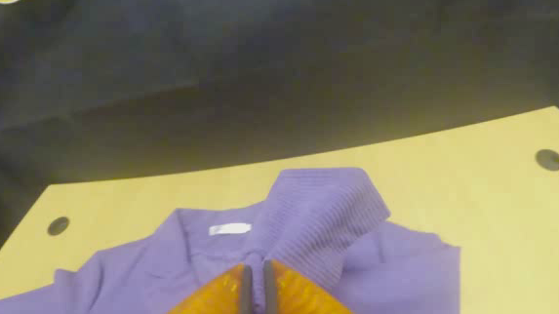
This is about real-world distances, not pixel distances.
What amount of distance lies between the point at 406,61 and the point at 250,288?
41.0 cm

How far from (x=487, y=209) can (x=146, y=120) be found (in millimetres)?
528

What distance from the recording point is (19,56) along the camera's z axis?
0.39m

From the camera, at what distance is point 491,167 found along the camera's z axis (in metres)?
0.40

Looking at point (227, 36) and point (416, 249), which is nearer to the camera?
point (416, 249)

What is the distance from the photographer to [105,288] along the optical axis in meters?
0.32

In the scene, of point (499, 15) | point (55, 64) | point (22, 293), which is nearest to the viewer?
point (22, 293)

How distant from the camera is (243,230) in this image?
389 mm

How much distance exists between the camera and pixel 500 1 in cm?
33.2

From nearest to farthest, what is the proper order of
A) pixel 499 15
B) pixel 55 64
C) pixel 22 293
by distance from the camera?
pixel 22 293, pixel 499 15, pixel 55 64

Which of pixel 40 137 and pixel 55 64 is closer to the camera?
pixel 55 64

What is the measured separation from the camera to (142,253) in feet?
1.20

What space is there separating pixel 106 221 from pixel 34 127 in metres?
0.28

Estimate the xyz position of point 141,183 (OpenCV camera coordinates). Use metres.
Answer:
(-0.250, 0.060, 0.530)

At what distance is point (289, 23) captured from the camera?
0.37m

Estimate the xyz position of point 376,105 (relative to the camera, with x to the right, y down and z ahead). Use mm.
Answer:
(150, -87, 457)

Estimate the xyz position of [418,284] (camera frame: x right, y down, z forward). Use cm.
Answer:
(13.1, 13.7, 25.1)

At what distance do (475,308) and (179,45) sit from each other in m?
0.51

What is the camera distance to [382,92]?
17.34 inches

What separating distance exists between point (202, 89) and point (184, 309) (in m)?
0.39

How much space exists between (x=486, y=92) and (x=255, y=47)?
400mm

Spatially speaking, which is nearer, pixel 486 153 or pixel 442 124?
pixel 486 153

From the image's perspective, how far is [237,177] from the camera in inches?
19.89
